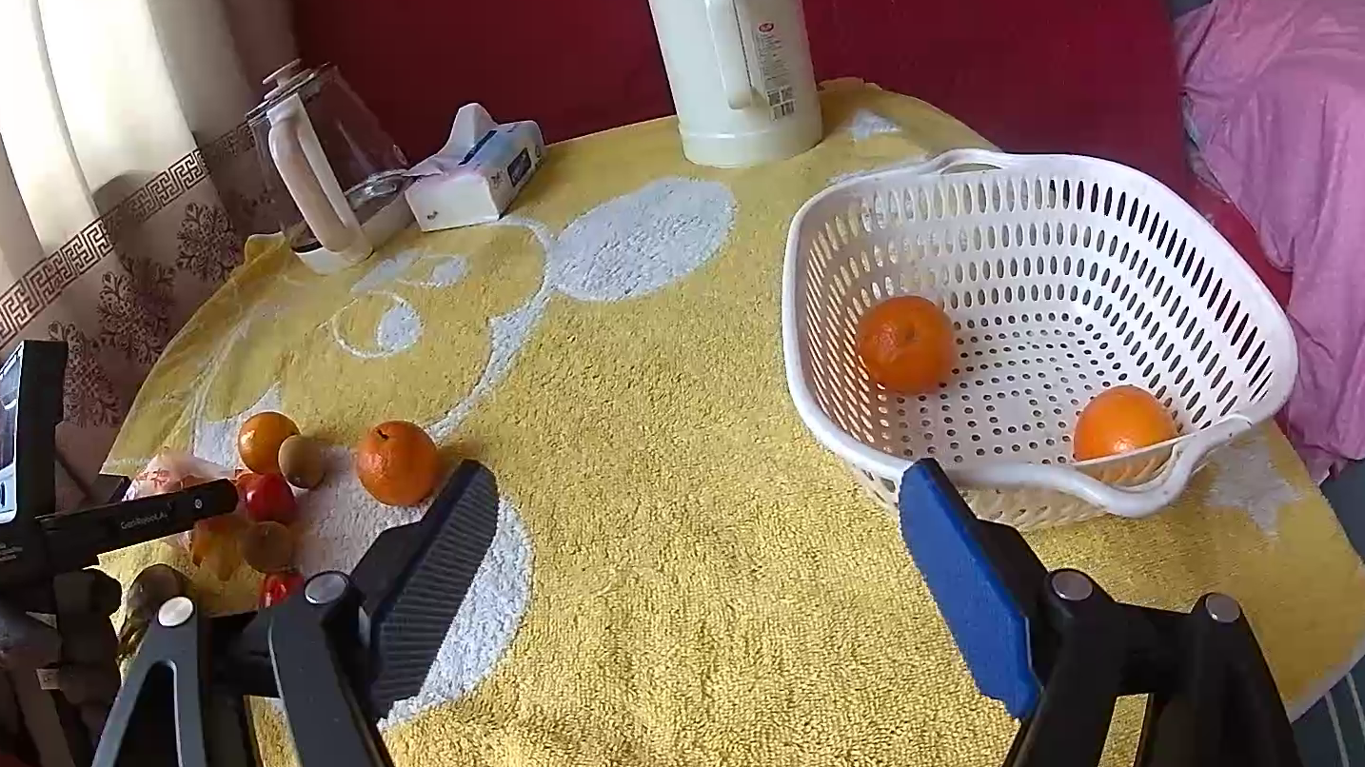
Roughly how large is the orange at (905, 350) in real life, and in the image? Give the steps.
True span ≈ 3.8 cm
Opposite edges: (905, 295), (905, 393)
Span in the image = 393 - 295 = 98 px
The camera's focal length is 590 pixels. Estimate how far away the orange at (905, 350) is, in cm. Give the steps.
Depth = focal length · true span / span in the image = 590 · 3.8 / 98 = 22.9 cm
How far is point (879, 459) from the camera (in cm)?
12.4
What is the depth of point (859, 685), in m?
0.140
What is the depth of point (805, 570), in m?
0.177
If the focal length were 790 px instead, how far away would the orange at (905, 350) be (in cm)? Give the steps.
Depth = focal length · true span / span in the image = 790 · 3.8 / 98 = 30.6 cm
